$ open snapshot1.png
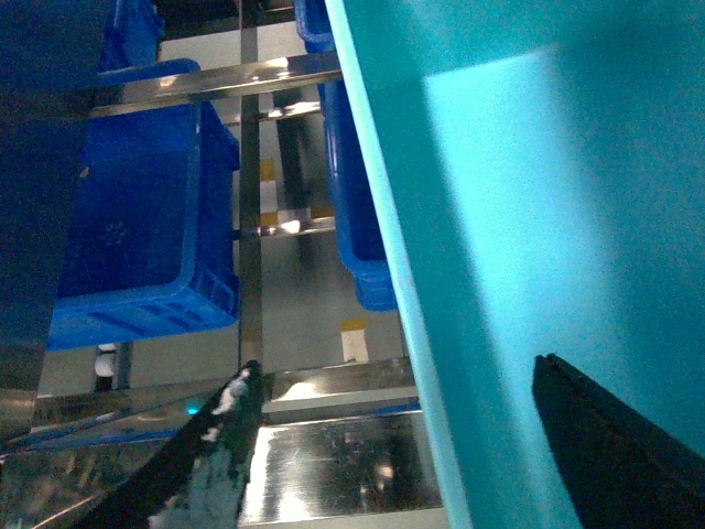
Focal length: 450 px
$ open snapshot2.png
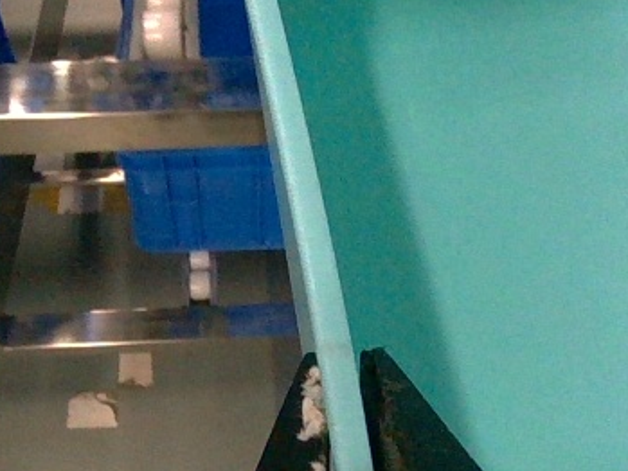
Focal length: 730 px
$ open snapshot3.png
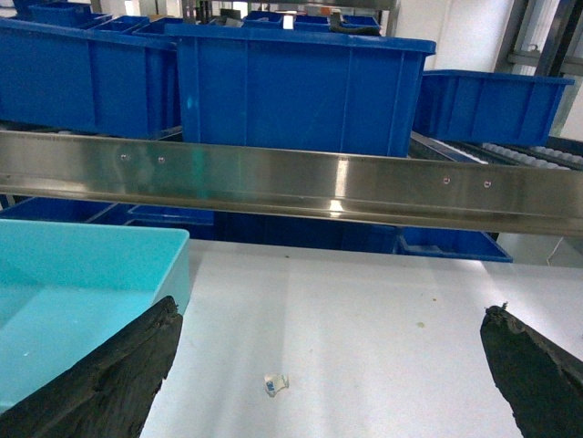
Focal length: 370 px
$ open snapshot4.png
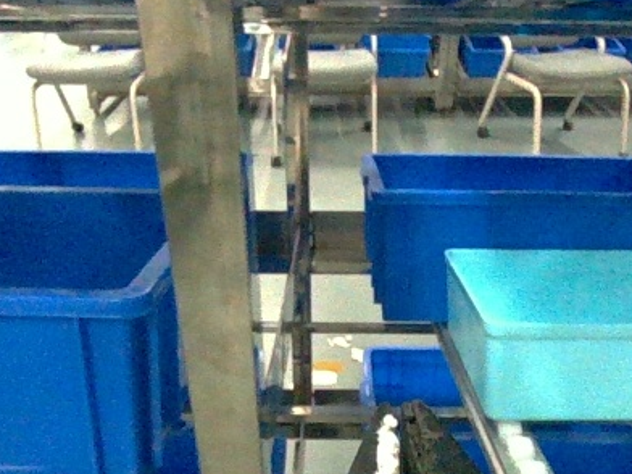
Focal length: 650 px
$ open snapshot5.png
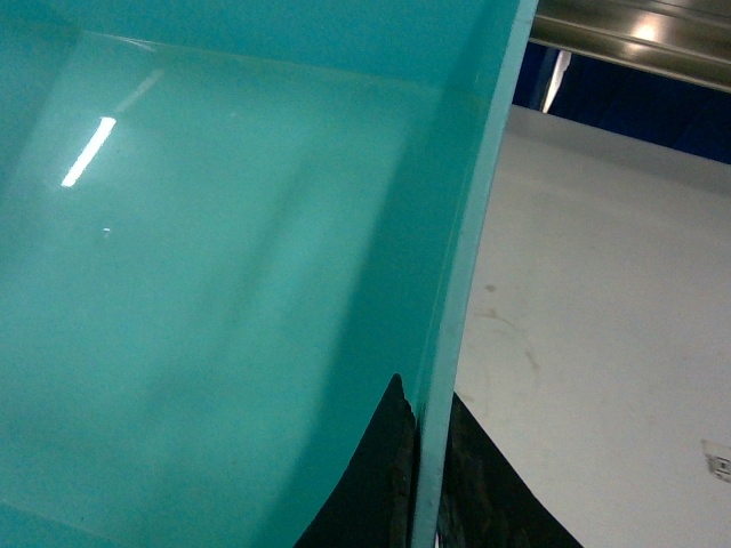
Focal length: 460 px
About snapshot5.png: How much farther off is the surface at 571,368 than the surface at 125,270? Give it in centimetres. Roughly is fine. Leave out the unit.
7

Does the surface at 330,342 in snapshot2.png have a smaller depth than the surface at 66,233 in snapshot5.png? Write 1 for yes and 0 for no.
1

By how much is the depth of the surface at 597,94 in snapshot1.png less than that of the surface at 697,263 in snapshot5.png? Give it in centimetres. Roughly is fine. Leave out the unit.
12

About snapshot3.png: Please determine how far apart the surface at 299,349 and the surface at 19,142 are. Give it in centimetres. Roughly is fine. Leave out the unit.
50

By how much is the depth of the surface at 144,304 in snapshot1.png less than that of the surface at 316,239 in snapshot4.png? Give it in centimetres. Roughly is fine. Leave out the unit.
72

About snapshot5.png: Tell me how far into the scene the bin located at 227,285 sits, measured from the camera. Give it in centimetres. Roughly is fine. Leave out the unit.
20

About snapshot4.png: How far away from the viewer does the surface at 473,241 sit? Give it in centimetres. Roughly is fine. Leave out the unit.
80

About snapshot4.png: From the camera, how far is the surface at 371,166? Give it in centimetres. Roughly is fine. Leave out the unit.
95

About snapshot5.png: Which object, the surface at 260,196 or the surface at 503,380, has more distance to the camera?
surface at 503,380

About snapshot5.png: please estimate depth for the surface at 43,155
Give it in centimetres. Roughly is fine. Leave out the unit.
23

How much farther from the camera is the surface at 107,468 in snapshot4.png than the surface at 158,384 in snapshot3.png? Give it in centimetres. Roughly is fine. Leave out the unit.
38

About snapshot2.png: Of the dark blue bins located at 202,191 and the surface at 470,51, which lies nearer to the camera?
surface at 470,51

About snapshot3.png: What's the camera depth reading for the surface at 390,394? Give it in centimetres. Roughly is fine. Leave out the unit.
39

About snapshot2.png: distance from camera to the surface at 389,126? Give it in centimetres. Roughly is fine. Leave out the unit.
20

